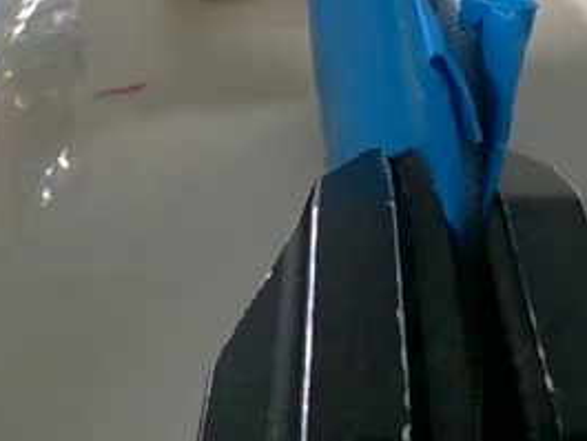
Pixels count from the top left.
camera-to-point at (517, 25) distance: 7.4 centimeters.
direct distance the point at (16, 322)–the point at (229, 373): 15.7 centimeters.
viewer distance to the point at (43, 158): 25.8 centimeters.
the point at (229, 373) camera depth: 6.7 centimeters.
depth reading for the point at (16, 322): 21.2 centimeters.
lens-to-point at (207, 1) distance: 30.6 centimeters.
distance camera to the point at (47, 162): 25.5 centimeters.
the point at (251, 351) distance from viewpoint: 6.7 centimeters.
